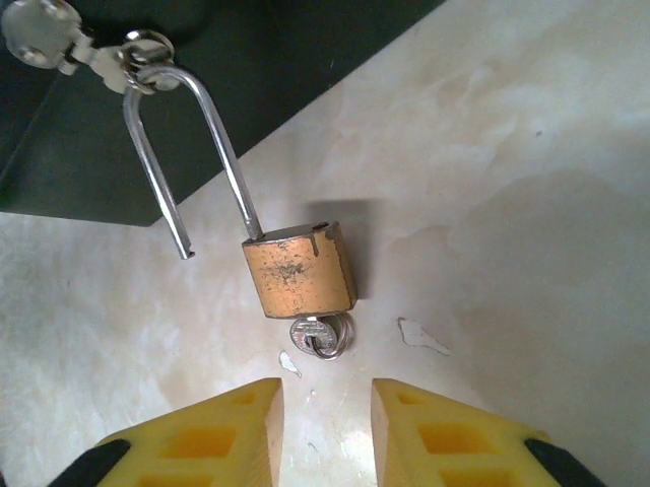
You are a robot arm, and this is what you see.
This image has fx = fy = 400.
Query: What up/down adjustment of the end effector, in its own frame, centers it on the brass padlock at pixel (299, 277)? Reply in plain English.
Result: I'd say 1.5 centimeters up.
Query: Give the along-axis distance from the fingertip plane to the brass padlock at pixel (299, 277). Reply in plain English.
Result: 3.1 centimeters.
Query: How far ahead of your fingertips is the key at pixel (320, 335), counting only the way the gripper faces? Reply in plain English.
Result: It's 3.3 centimeters.
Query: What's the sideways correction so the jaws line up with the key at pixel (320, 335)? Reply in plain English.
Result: Should be 0.2 centimeters left.
